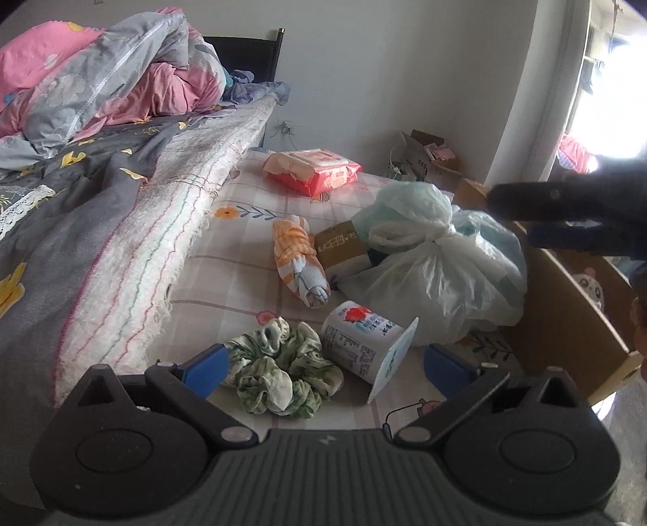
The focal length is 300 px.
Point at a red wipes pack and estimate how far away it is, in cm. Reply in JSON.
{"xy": [313, 172], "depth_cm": 51.1}
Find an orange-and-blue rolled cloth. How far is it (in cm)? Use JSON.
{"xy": [299, 261], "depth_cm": 30.8}
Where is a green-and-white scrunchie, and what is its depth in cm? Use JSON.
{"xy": [278, 370], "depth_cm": 20.3}
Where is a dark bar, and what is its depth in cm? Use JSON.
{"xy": [566, 211], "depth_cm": 11.0}
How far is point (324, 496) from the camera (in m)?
0.043
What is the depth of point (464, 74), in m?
1.674
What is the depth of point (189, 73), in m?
0.818
